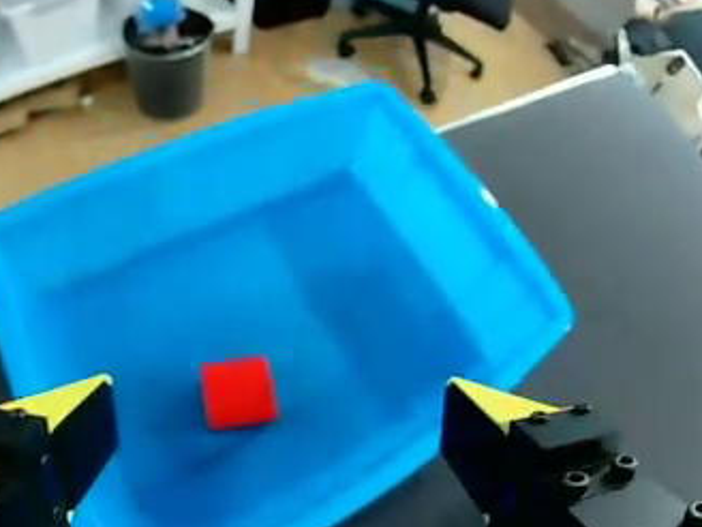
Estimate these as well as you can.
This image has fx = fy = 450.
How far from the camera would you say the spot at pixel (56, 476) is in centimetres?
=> 6.7 centimeters
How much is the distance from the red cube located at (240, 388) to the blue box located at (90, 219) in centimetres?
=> 10.3 centimeters
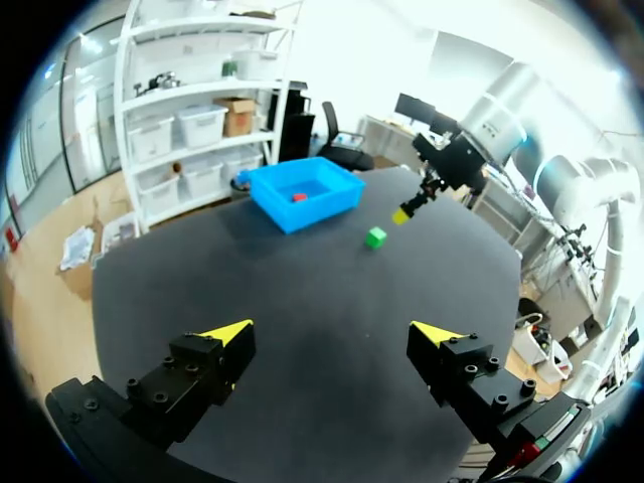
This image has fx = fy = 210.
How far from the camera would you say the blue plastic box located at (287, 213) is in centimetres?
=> 38.3 centimeters
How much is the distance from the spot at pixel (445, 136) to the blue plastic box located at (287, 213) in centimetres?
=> 281.7 centimeters
